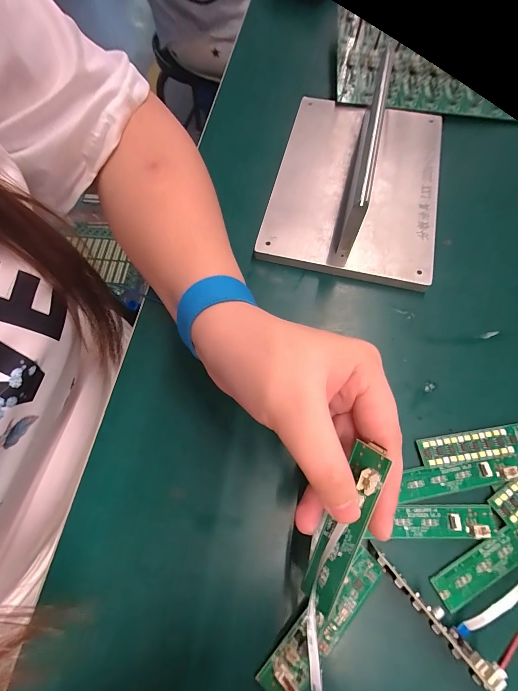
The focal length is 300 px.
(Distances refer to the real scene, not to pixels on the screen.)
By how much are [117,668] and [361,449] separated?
7.08 inches

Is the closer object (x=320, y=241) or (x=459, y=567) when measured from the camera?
(x=459, y=567)

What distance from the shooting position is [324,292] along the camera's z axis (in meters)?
0.25

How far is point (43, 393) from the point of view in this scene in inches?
6.76

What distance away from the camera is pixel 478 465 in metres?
0.19

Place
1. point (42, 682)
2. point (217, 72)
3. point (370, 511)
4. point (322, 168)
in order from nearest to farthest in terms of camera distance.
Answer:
point (370, 511), point (42, 682), point (322, 168), point (217, 72)

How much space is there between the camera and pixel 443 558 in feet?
0.57

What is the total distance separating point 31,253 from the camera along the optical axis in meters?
0.16

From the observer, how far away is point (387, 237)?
0.25 meters

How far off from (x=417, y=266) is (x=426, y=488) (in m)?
0.16

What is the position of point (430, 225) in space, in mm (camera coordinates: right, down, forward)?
(138, -96, 245)

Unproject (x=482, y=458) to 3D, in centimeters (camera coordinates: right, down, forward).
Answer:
(13.9, 7.0, 18.9)

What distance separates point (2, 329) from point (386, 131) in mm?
339

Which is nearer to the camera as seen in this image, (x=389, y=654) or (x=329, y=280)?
(x=389, y=654)

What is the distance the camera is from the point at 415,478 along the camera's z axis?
0.19 meters

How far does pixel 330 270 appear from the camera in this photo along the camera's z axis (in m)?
0.24

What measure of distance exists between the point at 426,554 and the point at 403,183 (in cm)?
28.1

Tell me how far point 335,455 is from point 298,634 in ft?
0.37

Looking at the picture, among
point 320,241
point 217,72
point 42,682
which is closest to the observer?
point 42,682

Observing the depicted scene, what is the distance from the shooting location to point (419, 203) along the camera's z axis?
0.26 metres

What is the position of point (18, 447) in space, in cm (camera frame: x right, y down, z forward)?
(-12.6, 5.3, 16.0)

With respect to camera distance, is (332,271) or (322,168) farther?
(322,168)

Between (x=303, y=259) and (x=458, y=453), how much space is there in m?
0.17
